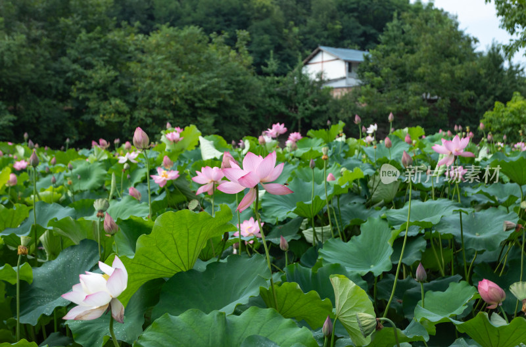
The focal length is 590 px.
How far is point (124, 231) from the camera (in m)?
1.964
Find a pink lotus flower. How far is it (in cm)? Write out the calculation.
Location: (254, 178)
Edges: (217, 188), (283, 169)
Apparent span = √((283 - 217)² + (188 - 169)²) = 69 px
Actual span ≈ 18.1 cm
Distance from the camera = focal length × actual span / apparent span = 590 × 18.1 / 69 = 154.8 cm
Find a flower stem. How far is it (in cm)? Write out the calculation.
Location: (400, 257)
Edges: (396, 344), (409, 178)
Apparent span = √((409 - 396)² + (344 - 178)²) = 167 px
Actual span ≈ 53.2 cm
Distance from the camera = focal length × actual span / apparent span = 590 × 53.2 / 167 = 188.0 cm
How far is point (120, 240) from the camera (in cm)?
193.2
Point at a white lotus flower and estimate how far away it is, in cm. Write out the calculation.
Location: (98, 293)
Edges: (64, 319), (125, 269)
Apparent span = √((125 - 64)² + (319 - 269)²) = 79 px
Actual span ≈ 19.1 cm
Distance from the camera = focal length × actual span / apparent span = 590 × 19.1 / 79 = 142.6 cm
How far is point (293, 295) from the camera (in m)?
1.644
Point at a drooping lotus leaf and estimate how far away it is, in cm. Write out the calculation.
Location: (172, 246)
Edges: (119, 297), (227, 206)
Apparent span = √((227 - 119)² + (297 - 206)²) = 141 px
Actual span ≈ 40.4 cm
Distance from the camera = focal length × actual span / apparent span = 590 × 40.4 / 141 = 169.0 cm
